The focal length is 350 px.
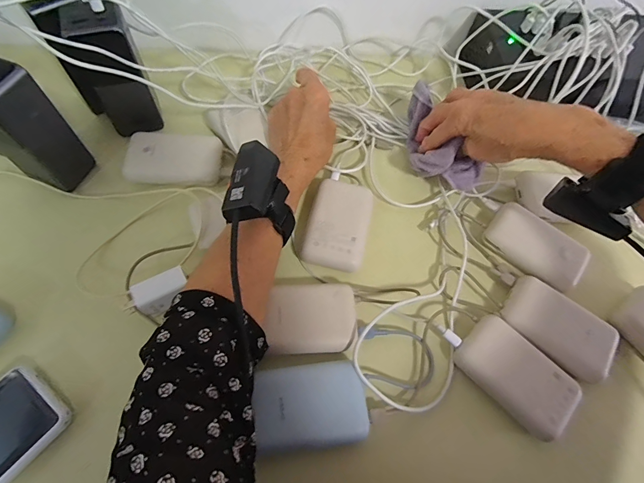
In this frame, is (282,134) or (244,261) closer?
(244,261)

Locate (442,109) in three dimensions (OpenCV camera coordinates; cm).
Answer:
(13.4, -14.8, 39.1)

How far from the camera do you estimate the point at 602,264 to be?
39.8 cm

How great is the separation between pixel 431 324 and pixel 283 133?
25.3 centimetres

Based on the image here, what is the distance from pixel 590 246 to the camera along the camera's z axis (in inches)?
16.01

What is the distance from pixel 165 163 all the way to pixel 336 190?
193 millimetres

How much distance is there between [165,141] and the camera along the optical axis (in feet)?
1.303

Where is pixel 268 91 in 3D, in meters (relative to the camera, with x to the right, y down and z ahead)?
(-0.070, -0.198, 0.461)

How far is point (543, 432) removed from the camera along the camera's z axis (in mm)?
300

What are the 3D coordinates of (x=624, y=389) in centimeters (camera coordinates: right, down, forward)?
(29.1, 14.2, 33.7)

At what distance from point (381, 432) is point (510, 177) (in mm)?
329

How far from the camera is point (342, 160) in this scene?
440mm

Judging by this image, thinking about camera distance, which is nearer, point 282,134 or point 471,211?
point 282,134

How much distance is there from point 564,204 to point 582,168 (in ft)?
0.152

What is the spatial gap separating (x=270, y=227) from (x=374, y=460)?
0.233 m

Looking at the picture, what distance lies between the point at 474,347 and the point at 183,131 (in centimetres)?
40.9

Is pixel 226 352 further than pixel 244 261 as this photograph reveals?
No

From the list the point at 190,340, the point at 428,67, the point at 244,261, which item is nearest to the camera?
the point at 190,340

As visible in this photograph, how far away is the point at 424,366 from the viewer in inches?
13.05

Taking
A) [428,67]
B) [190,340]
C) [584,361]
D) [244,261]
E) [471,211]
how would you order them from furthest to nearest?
1. [428,67]
2. [471,211]
3. [584,361]
4. [244,261]
5. [190,340]

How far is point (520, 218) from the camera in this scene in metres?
0.386

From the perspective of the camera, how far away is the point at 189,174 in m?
0.388

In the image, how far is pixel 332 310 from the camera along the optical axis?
32.9 centimetres
